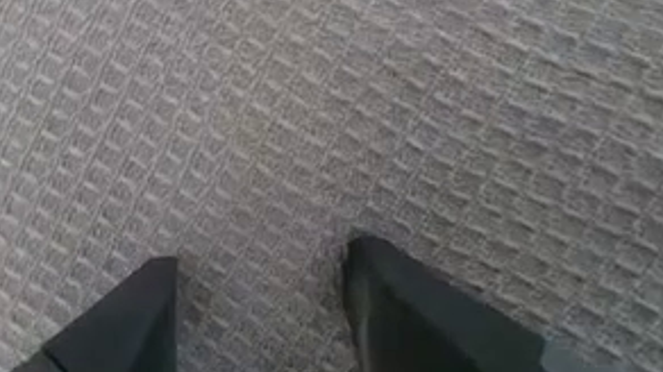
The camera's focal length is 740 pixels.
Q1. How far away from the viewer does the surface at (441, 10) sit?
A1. Approx. 10.2cm.

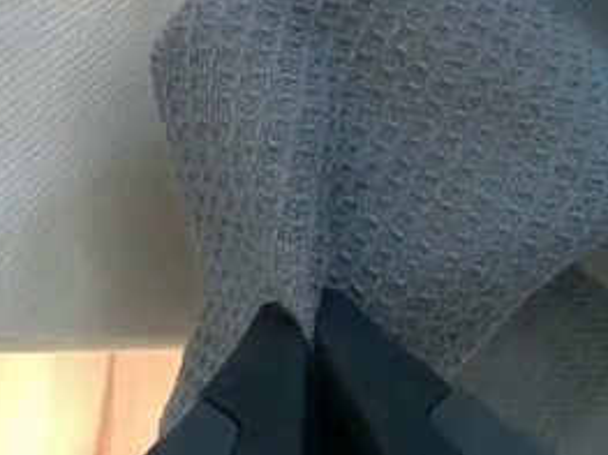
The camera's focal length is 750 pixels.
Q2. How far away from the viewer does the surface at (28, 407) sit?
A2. Approx. 32.3cm.

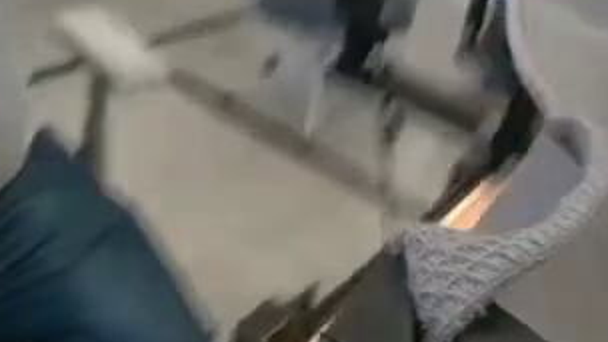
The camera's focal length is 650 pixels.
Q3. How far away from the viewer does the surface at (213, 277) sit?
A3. Approx. 177.4cm.

